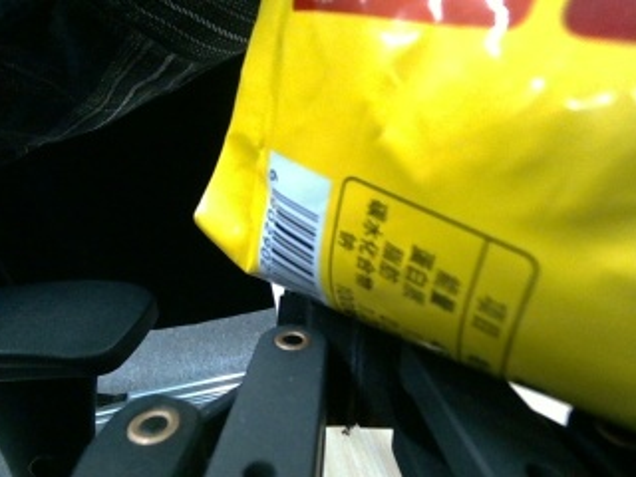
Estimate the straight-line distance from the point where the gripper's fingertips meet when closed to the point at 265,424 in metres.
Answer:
0.06

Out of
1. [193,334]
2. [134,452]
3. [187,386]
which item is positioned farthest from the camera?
[193,334]

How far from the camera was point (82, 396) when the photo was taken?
1.048 ft

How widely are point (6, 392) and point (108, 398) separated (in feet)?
3.28

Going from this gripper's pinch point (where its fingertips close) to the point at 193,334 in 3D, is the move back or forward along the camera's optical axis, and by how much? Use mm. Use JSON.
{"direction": "forward", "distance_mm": 1278}

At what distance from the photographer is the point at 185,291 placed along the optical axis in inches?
41.99

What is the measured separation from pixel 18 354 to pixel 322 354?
10.94 inches

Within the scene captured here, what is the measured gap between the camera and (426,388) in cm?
6.6

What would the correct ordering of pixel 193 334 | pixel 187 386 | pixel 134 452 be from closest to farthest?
pixel 134 452
pixel 187 386
pixel 193 334

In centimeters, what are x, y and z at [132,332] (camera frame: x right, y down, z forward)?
(-12.6, 6.4, 28.6)

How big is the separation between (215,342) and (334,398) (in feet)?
4.37

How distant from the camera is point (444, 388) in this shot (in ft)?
0.21

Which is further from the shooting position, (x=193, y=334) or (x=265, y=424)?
(x=193, y=334)

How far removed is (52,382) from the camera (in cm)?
30.5

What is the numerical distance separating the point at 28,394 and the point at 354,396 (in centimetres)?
32.4

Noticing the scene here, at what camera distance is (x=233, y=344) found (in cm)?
132.4

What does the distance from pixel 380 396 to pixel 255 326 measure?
1.35 m

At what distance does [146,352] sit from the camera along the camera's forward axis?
1.34 meters

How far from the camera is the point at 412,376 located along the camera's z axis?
7.1cm

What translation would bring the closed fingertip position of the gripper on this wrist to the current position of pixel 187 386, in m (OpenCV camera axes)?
(-0.367, 0.407, 1.075)

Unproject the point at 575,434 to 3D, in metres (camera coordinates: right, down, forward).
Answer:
(0.034, 0.026, 0.059)

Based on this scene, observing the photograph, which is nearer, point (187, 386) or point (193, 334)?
point (187, 386)

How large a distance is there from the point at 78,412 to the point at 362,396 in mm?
327

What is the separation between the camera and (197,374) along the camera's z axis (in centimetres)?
122.6

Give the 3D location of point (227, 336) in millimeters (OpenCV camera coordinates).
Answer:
(-287, 312, 1358)
